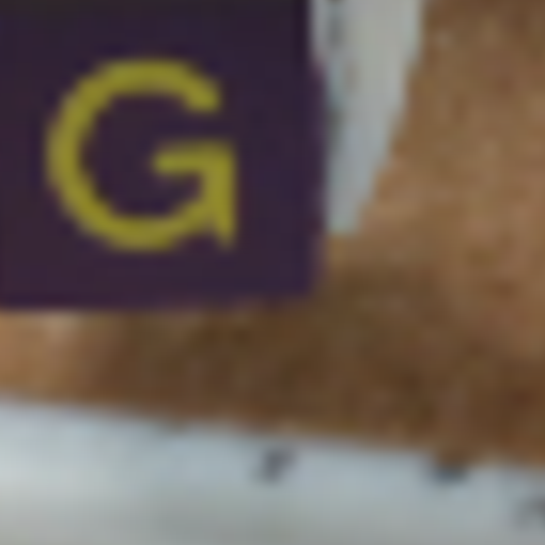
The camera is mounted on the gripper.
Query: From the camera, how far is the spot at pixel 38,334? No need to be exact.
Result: about 8 in
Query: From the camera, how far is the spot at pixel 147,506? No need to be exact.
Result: about 8 in
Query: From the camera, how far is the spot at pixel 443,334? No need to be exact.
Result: about 8 in
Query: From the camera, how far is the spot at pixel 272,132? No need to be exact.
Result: about 7 in
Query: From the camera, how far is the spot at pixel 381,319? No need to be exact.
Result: about 9 in
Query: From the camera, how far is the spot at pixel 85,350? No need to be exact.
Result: about 8 in
